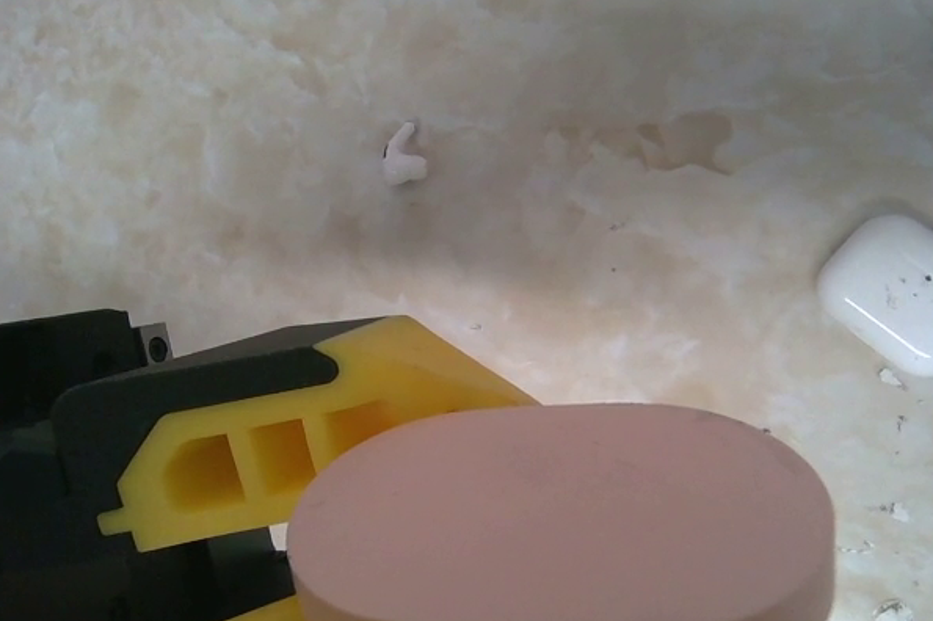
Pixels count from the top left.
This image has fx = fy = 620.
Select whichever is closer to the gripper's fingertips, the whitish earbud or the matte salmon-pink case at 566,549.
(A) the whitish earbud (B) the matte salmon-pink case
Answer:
B
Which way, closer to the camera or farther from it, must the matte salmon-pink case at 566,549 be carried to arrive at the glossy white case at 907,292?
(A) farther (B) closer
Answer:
A
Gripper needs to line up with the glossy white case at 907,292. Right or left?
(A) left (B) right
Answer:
B
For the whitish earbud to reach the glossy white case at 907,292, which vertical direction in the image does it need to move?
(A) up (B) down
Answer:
B
